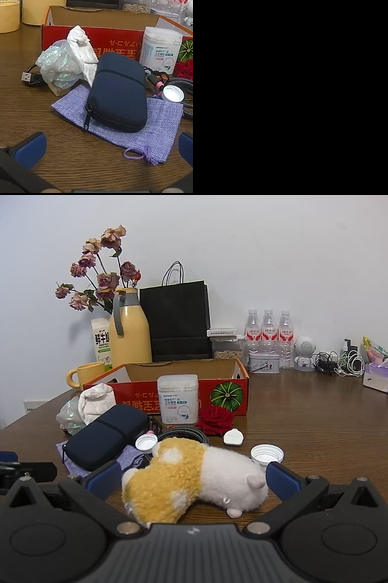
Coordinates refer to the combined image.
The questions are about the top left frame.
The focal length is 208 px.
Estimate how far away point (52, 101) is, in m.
0.264
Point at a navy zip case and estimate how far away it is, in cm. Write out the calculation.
Position in the image: (118, 92)
Edge pixels: (92, 86), (146, 98)
Size in pixels = sqrt((146 - 92)^2 + (98 - 86)^2) = 55 px
Physical size: about 6.8 cm
Depth = focal length * physical size / size in pixels = 208 * 6.8 / 55 = 25.7 cm
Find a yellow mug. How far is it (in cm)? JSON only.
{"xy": [0, 16], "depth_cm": 46.4}
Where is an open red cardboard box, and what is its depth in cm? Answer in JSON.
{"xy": [114, 40], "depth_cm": 36.1}
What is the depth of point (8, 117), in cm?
22.3
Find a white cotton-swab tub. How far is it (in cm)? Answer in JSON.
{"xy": [160, 50], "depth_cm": 34.0}
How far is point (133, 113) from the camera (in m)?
0.223
